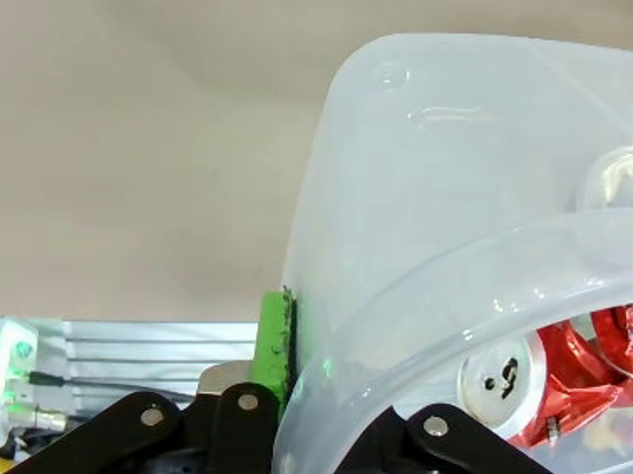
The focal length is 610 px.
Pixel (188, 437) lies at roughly 10.6 cm from the camera.
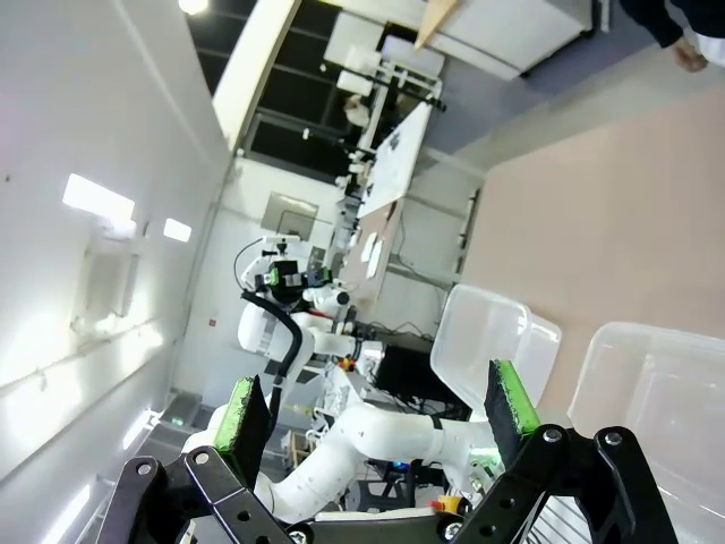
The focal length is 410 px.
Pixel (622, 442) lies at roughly 9.1 cm from the camera.
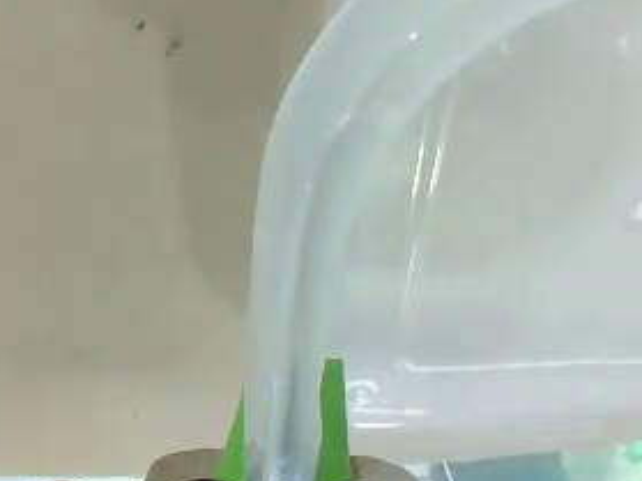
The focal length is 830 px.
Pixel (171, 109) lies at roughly 18.2 cm from the camera.
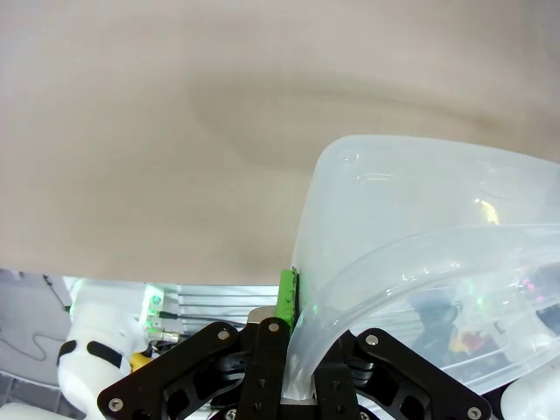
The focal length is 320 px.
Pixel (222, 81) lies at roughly 25.6 cm from the camera.
